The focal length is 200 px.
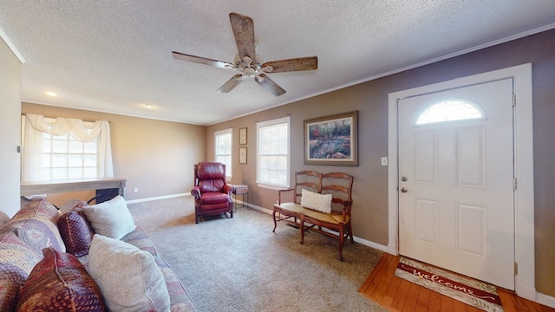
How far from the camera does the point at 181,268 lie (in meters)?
2.20

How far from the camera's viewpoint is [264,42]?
1947mm

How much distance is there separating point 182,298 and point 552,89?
10.7 ft

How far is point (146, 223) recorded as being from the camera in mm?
3629

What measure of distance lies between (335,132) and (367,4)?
183 cm

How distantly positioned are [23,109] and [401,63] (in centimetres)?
674

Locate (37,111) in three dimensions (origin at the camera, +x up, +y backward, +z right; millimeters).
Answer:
(921, -4066, -4943)

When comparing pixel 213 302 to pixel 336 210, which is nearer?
pixel 213 302

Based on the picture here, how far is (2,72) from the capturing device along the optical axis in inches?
74.4

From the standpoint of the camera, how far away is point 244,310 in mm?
1609

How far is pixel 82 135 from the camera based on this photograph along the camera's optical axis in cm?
448

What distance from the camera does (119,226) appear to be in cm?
184

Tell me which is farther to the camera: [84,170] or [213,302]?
[84,170]

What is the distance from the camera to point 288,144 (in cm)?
392

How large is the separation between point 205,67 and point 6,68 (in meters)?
1.89

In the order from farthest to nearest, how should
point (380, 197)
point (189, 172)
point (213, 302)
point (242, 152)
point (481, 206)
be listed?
point (189, 172)
point (242, 152)
point (380, 197)
point (481, 206)
point (213, 302)

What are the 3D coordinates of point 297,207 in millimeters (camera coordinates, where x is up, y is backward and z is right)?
(-808, -3088, 319)

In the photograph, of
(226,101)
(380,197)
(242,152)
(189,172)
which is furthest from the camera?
(189,172)

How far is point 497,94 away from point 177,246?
13.3 ft

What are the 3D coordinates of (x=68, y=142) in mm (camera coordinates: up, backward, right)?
(300, -4406, -4658)

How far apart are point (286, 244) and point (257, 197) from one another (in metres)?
1.99

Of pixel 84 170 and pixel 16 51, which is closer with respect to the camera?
pixel 16 51

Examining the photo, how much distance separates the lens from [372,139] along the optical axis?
9.00ft
